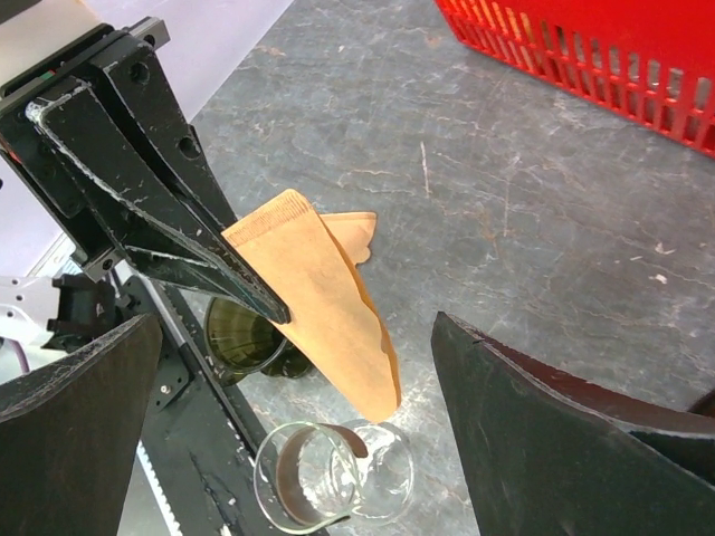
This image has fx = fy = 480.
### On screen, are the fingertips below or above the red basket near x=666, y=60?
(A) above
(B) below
B

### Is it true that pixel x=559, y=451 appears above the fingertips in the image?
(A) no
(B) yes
A

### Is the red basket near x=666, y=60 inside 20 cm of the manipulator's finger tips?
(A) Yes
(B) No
B

